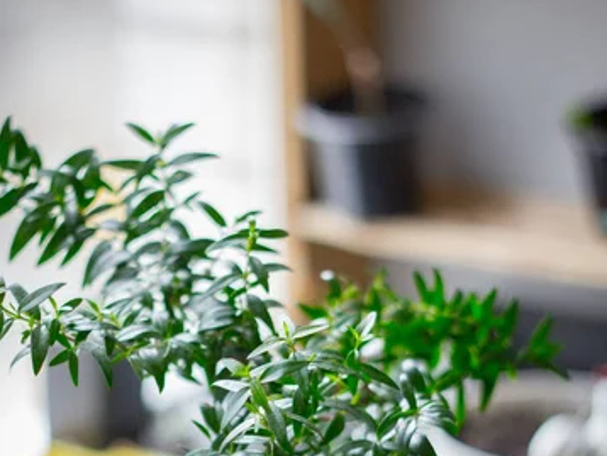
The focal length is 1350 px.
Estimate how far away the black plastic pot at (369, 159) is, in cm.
172.4
